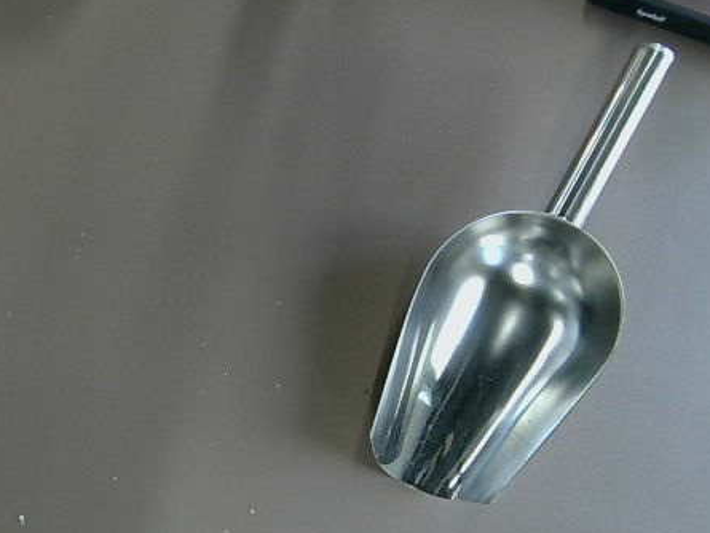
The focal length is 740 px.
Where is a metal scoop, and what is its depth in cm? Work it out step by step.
Location: (512, 326)
Opposite edges: (428, 491), (652, 43)
Size in the image = sqrt((652 - 428)^2 + (491 - 43)^2) = 501 px
Physical size: about 23.5 cm
Depth = focal length * physical size / size in the image = 740 * 23.5 / 501 = 34.7 cm
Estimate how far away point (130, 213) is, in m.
0.378
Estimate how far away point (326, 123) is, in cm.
38.7
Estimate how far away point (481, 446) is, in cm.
35.6
